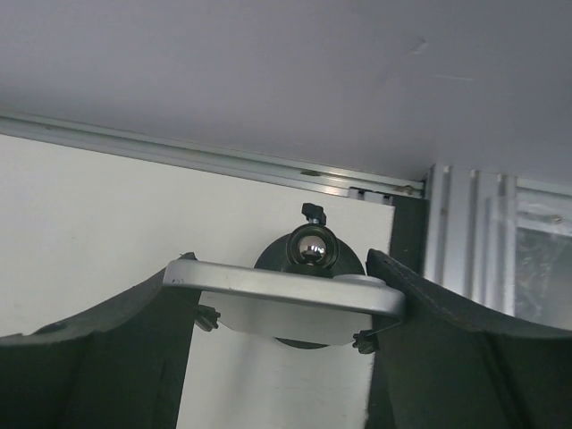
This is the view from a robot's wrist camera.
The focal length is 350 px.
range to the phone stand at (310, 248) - 18 centimeters
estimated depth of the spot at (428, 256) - 36 centimeters
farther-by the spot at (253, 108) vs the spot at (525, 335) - 30 centimeters
